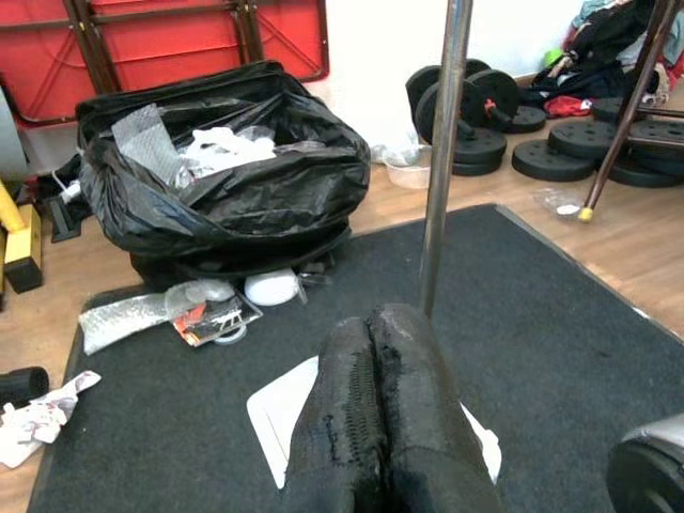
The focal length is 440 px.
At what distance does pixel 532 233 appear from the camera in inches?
37.30

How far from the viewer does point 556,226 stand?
972 millimetres

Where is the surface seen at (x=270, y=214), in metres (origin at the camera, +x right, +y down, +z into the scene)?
(-0.132, -0.068, 0.776)

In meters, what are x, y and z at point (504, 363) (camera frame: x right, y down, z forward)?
(0.249, 0.174, 0.674)

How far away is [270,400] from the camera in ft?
2.039

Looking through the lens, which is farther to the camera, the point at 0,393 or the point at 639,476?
the point at 0,393

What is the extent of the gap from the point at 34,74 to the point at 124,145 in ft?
1.759

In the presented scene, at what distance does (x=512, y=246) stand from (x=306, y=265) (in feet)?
1.431

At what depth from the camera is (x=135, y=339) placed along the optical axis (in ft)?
2.470

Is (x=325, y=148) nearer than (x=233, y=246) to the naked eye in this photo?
No

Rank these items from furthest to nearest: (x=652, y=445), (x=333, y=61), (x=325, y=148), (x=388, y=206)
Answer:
(x=333, y=61)
(x=388, y=206)
(x=325, y=148)
(x=652, y=445)

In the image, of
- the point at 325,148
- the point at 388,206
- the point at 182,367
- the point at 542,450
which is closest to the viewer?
the point at 542,450

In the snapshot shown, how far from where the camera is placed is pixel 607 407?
605 millimetres

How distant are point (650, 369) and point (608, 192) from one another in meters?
0.566

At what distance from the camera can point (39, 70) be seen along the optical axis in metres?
1.048

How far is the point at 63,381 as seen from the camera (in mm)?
695

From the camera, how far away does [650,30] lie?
1034 mm

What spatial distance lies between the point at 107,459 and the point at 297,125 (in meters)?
0.684

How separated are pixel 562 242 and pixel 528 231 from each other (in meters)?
0.072

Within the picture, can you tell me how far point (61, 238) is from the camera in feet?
3.455

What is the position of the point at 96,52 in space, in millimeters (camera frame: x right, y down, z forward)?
(-595, -477, 1037)

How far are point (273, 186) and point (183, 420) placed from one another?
1.332 ft

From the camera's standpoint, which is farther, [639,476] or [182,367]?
[182,367]
